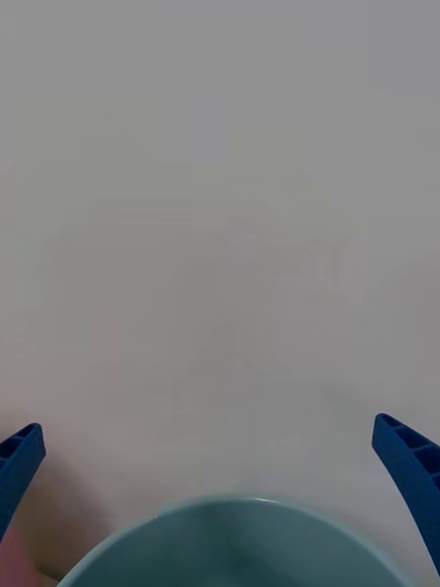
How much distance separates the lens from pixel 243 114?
7.94 inches

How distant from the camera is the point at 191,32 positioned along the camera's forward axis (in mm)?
197

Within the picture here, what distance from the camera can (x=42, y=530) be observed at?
14.08 inches

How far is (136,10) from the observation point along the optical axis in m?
0.200

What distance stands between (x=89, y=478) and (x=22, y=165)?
0.231 m

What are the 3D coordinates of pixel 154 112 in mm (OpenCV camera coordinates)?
(-32, -87, 212)

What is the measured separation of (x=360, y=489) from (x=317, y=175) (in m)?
0.175

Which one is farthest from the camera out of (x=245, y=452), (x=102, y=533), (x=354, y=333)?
(x=102, y=533)

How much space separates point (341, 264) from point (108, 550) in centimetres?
17.8

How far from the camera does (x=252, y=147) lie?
0.205 m

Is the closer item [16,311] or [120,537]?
[120,537]

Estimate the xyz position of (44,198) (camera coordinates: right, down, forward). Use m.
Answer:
(-0.099, -0.054, 0.243)

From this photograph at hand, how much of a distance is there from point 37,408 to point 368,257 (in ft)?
0.832

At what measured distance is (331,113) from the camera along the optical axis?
19.2 cm

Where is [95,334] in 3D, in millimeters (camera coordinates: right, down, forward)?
(-76, 25, 265)

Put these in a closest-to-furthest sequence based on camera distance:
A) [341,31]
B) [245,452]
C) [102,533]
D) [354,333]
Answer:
[341,31], [354,333], [245,452], [102,533]

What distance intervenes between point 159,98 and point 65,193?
74 mm

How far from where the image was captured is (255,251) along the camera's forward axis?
22.0cm

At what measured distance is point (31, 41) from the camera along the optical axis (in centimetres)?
21.8

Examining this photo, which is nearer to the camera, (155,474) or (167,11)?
(167,11)

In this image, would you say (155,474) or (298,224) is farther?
(155,474)

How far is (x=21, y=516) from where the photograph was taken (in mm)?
353

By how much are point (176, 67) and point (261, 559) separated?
248 mm
